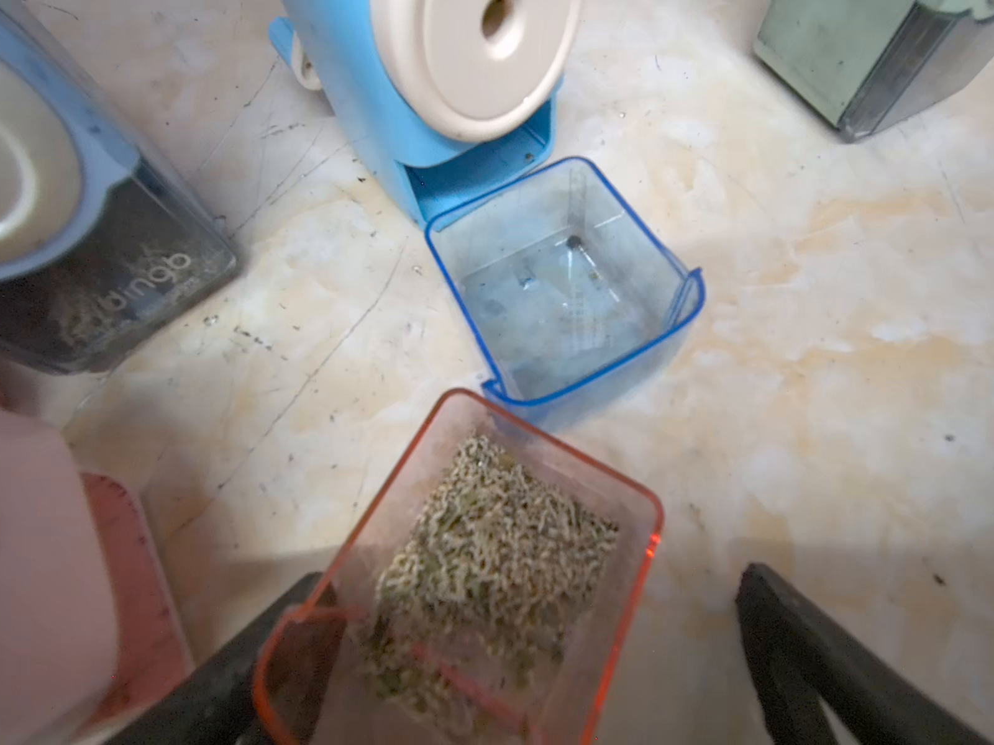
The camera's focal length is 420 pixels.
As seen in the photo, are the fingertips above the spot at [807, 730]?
Yes.

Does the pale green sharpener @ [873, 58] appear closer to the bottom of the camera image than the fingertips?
No.

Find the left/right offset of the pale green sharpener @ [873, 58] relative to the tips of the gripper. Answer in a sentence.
Measured sideways from the fingers, the position of the pale green sharpener @ [873, 58] is 0.108 meters right.

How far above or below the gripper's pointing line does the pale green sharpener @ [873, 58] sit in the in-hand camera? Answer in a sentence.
In end-effector coordinates, the vertical delta from the gripper's pointing axis to the pale green sharpener @ [873, 58] is 0.111 meters up.

